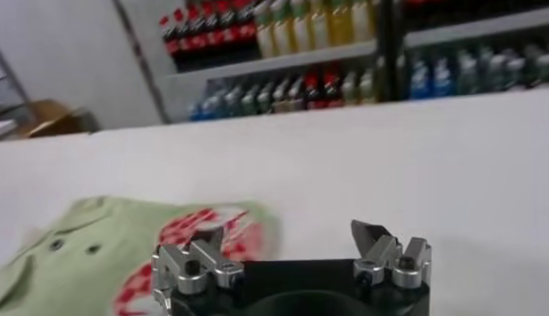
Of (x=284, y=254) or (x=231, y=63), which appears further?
(x=231, y=63)

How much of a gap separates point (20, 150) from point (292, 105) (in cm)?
92.2

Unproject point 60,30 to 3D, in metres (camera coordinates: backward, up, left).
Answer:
(-2.313, 0.896, 1.499)

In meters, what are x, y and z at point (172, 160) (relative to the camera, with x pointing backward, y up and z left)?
(-0.547, -0.004, 0.170)

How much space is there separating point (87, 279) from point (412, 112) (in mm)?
468

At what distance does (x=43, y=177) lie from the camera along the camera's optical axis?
2.055ft

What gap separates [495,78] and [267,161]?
1022 mm

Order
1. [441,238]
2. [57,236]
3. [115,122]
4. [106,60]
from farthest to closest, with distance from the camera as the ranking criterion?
[115,122] > [106,60] > [57,236] > [441,238]

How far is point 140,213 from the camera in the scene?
0.432 metres

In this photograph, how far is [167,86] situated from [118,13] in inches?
40.15

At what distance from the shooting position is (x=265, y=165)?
0.459m

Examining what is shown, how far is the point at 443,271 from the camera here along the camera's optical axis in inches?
10.00

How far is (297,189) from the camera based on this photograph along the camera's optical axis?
0.393 metres

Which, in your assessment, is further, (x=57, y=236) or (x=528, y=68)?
(x=528, y=68)

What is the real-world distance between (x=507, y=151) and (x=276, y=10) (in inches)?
41.47

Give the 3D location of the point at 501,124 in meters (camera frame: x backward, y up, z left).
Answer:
(-0.398, 0.041, -0.281)

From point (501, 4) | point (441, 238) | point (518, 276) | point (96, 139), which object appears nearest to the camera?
point (518, 276)

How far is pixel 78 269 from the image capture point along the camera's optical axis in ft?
1.206

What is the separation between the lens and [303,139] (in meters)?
0.493

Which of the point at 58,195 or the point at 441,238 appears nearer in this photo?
the point at 441,238

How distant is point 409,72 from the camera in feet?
3.908

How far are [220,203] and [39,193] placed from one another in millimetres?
381

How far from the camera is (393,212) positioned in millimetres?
320
